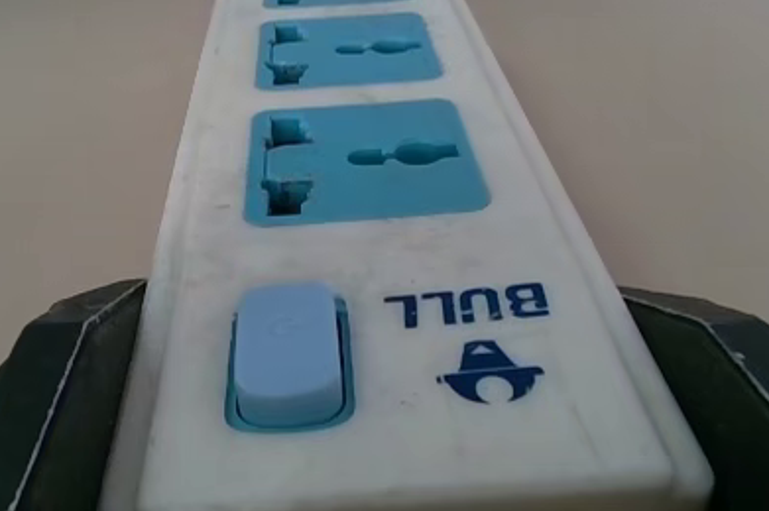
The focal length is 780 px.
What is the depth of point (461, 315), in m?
0.081
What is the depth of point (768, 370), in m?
0.067
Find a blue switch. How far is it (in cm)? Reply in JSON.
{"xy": [288, 374], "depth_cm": 7.2}
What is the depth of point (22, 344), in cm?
7.4
